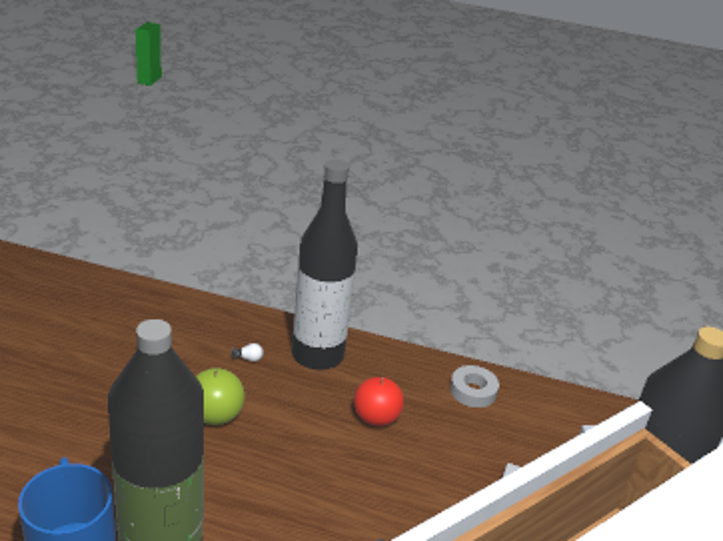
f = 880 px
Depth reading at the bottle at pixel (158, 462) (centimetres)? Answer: 80.9 centimetres.
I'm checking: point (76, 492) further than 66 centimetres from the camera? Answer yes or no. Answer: Yes.
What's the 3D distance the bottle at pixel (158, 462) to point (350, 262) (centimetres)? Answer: 41.8 centimetres.
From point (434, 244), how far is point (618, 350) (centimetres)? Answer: 70.0 centimetres.
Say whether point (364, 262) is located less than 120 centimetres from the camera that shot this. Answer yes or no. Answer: No.
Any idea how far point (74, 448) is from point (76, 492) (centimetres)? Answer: 13.1 centimetres.
